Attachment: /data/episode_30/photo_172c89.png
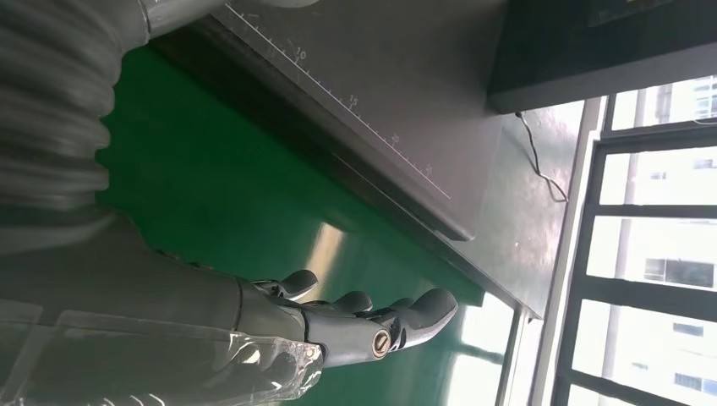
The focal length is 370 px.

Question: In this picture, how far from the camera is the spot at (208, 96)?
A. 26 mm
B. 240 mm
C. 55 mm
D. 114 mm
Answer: B. 240 mm

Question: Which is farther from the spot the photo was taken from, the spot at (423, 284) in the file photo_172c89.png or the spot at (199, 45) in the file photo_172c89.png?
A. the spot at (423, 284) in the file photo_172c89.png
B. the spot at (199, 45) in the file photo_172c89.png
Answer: A. the spot at (423, 284) in the file photo_172c89.png

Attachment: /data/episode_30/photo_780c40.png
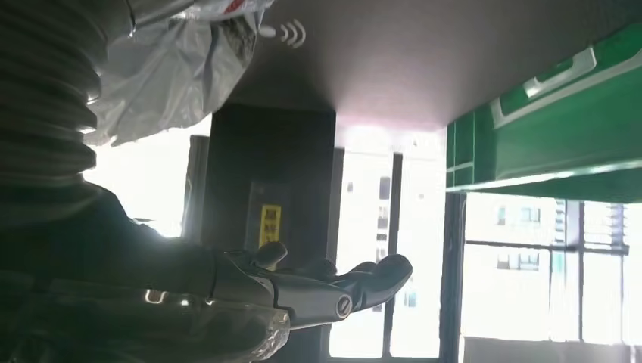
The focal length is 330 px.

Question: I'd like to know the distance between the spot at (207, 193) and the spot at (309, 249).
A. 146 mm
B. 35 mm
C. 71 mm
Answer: A. 146 mm

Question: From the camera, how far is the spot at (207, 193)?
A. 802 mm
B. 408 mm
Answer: B. 408 mm

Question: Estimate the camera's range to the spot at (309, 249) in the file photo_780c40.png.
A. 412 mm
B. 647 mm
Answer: A. 412 mm

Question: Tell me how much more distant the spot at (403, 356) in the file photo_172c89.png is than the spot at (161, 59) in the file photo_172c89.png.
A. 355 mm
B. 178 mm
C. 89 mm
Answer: B. 178 mm

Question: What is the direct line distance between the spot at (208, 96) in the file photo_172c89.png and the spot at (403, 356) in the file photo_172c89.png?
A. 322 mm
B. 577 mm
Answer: A. 322 mm

